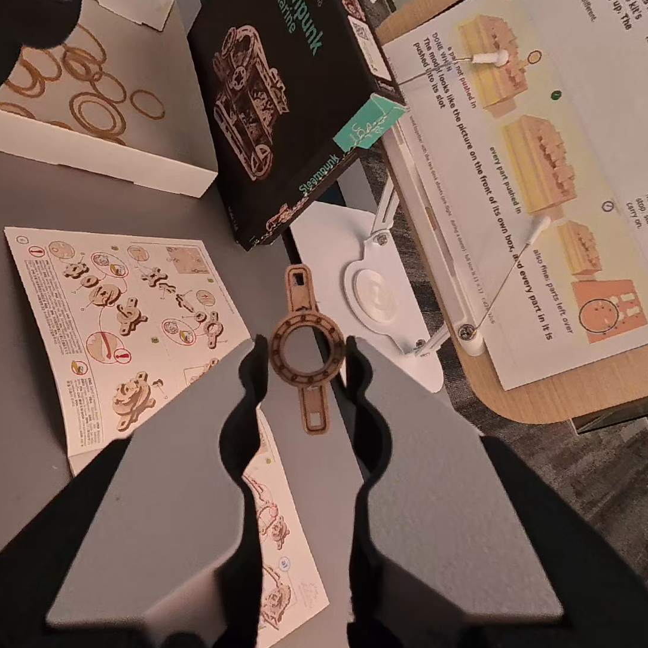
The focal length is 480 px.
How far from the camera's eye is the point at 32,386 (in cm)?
26.9

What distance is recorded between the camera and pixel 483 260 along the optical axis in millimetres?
353

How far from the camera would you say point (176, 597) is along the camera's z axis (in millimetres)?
61

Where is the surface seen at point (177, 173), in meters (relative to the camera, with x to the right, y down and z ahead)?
(-0.115, -0.111, 0.386)

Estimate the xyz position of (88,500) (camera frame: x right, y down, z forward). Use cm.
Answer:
(-4.0, 3.0, 7.6)

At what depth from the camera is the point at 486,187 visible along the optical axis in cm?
36.2

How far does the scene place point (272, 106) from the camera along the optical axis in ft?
1.255

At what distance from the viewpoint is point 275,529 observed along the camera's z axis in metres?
0.327

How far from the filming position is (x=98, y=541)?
0.069m

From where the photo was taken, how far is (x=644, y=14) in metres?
0.337

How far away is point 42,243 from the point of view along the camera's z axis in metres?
0.310
